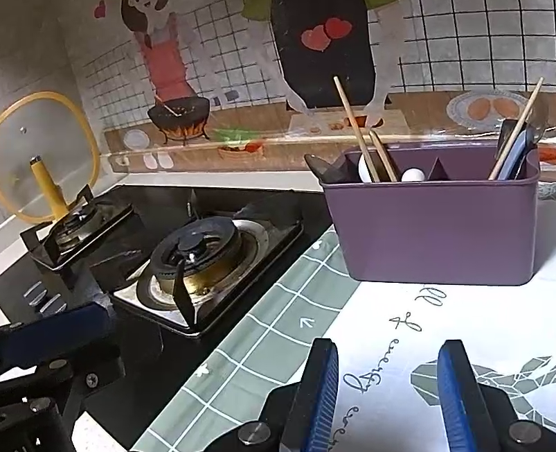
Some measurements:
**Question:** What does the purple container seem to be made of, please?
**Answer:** Most likely plastic.

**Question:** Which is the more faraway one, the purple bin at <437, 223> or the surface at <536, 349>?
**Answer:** The purple bin at <437, 223>.

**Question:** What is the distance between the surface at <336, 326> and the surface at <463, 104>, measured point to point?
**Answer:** Best guess: 325mm.

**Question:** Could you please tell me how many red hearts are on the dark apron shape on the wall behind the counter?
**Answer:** There are two red hearts on it.

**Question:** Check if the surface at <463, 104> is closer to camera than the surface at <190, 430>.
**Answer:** No

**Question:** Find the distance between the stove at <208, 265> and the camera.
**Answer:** The stove at <208, 265> sits about 471mm away.

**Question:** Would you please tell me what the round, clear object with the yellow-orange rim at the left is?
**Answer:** It appears to be a glass pot or pan lid.

